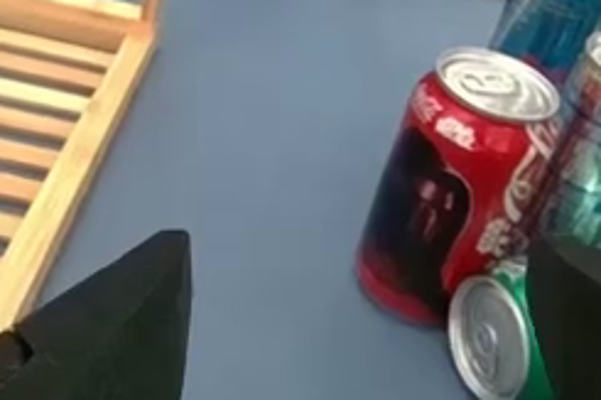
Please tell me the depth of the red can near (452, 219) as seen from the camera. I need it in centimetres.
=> 34.4 cm
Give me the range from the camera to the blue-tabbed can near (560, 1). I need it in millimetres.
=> 417 mm
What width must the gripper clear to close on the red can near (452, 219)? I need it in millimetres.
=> 67 mm
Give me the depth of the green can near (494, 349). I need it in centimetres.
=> 33.7 cm
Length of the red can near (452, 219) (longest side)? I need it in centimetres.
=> 13.1 cm
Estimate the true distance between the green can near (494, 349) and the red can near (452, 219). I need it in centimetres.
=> 5.7 cm
